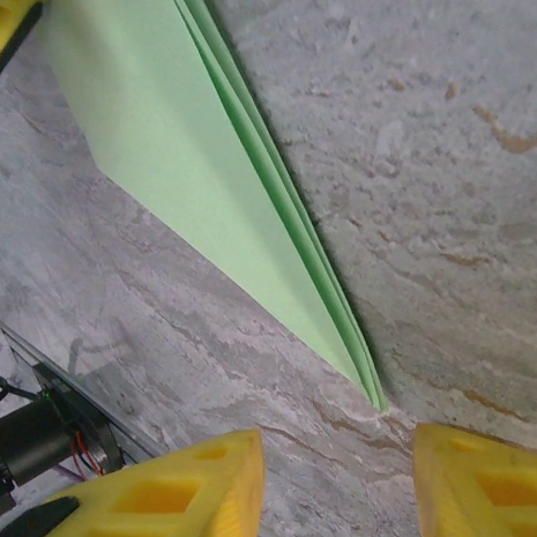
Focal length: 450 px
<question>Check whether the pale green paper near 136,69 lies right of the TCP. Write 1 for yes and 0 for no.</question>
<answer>0</answer>
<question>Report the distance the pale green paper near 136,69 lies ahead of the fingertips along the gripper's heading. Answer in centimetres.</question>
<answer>6.2</answer>
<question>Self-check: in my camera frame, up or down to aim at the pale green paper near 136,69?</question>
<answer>up</answer>
